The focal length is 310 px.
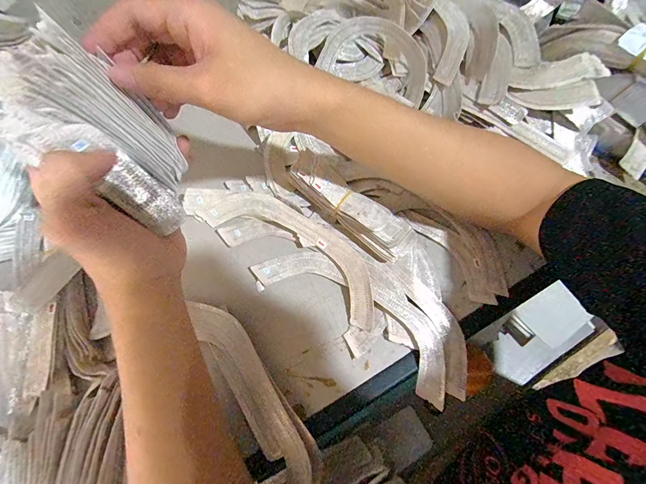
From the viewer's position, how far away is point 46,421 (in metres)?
0.25

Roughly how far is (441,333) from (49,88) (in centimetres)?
33.8

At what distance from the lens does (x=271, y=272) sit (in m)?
0.32

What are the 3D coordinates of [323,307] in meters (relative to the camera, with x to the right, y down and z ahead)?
(0.001, 0.067, 0.313)

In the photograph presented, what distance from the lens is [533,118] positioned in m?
0.35

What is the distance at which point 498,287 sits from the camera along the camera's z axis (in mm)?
316

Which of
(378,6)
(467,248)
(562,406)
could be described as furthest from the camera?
(378,6)

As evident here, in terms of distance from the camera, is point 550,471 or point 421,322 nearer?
point 550,471

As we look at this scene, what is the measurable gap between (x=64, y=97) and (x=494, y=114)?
15.34 inches

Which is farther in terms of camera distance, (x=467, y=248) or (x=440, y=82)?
(x=440, y=82)

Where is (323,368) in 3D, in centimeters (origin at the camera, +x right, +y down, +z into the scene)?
(0.0, 12.1, 29.4)

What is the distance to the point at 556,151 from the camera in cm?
35.0

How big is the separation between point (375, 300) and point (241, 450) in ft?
0.56

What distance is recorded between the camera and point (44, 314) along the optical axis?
0.28 metres

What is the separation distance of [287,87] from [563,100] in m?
0.32

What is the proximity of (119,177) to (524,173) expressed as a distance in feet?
1.03

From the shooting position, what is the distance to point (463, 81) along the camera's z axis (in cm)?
36.5

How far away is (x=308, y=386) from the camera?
28.8cm

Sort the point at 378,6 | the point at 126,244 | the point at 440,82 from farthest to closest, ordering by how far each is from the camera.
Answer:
1. the point at 378,6
2. the point at 440,82
3. the point at 126,244

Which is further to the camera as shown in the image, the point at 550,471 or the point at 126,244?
the point at 550,471

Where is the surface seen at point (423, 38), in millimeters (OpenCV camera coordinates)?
(129, -261, 393)

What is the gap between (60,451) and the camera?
0.25 metres

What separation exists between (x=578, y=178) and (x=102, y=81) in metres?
0.37
